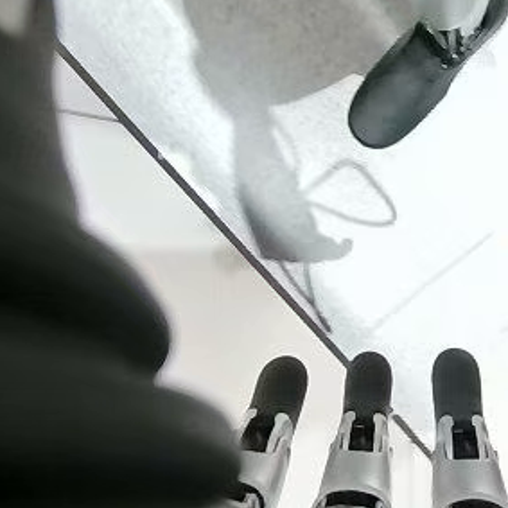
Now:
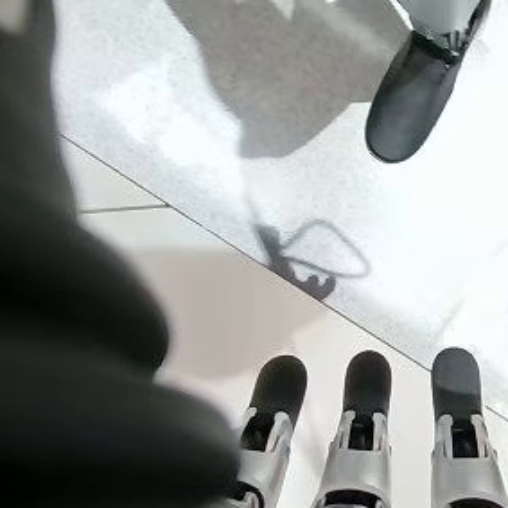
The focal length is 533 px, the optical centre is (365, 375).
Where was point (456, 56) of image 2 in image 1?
[456, 59]
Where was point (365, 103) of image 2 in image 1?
[359, 77]
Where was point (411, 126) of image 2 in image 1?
[398, 117]
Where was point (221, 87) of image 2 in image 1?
[215, 16]
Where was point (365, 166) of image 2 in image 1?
[341, 143]
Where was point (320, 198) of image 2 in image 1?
[288, 162]
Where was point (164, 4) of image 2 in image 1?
out of view
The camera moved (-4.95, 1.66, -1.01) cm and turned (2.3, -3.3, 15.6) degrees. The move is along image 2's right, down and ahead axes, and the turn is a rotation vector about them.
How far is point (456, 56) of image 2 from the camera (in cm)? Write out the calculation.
Same point in image 1: (456, 59)
Lens distortion: small
Without the rotation = (456, 59) rotated by (-2.3, 3.3, -15.6) degrees = (401, 68)
Shift in x = 401 − 456 = -55 px
Pixels from centre = 401 − 365 = 36 px
Depth = (focal length × move right − pixels from centre × move ahead) ÷ shift = (533 × (-4.95) − 36 × (-1.01)) ÷ (-55) = (-2638.35 − (-36.36)) ÷ (-55) = -2601.99 ÷ (-55) = 47.3 cm
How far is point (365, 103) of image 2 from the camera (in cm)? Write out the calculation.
Same point in image 1: (359, 77)
Lens distortion: small
Without the rotation = (359, 77) rotated by (-2.3, 3.3, -15.6) degrees = (314, 113)
Shift in x = 314 − 365 = -51 px
Pixels from centre = 314 − 365 = -51 px
Depth = (focal length × move right − pixels from centre × move ahead) ÷ shift = (533 × (-4.95) − (-51) × (-1.01)) ÷ (-51) = (-2638.35 − 51.51) ÷ (-51) = -2689.86 ÷ (-51) = 52.7 cm
